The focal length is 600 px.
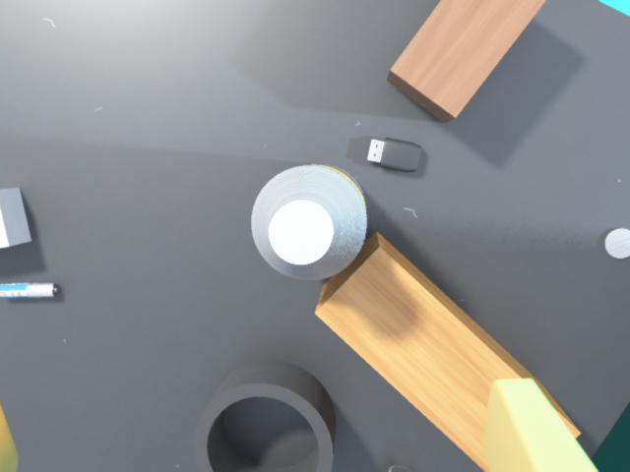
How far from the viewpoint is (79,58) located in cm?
42.3

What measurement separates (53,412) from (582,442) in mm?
393

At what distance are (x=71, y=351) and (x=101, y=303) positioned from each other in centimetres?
4.7

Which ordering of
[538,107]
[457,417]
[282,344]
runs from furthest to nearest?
[282,344]
[538,107]
[457,417]

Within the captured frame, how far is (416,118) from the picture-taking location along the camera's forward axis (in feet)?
1.345

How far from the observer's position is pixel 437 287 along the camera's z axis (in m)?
0.422

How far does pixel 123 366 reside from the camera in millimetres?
449

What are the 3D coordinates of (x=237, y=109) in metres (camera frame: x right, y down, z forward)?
(-0.054, -0.089, 0.419)

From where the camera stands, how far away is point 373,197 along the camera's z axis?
0.419 meters

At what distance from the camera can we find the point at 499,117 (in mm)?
406

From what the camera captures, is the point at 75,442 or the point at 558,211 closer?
the point at 558,211

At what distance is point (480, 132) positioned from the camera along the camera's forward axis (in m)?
0.408

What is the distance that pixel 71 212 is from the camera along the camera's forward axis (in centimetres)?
43.7

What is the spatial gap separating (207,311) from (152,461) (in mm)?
129

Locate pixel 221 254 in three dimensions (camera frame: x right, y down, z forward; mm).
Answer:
(-68, 13, 432)

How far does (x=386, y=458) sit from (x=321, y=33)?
307 mm

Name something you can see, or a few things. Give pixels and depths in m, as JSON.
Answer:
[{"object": "bottle", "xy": [309, 222], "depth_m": 0.282}, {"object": "block", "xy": [421, 342], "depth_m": 0.349}, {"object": "battery", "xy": [28, 290], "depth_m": 0.437}, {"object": "plug", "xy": [395, 154], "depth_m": 0.405}, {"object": "coin", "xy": [620, 243], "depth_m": 0.408}]
